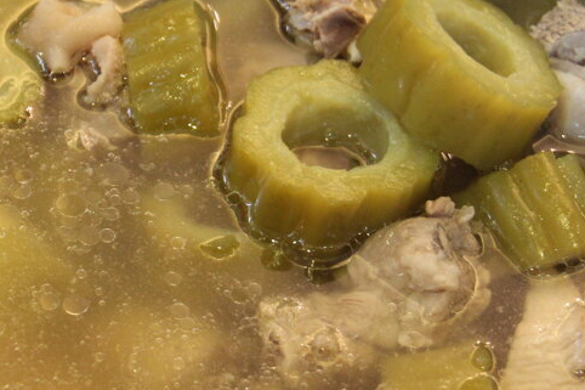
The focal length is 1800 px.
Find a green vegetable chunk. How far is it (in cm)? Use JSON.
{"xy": [307, 188], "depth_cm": 32.3}
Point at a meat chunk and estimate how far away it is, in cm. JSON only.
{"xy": [382, 298], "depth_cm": 32.3}
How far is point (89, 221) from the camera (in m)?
0.334
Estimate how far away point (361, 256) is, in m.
0.328
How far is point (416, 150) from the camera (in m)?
0.336
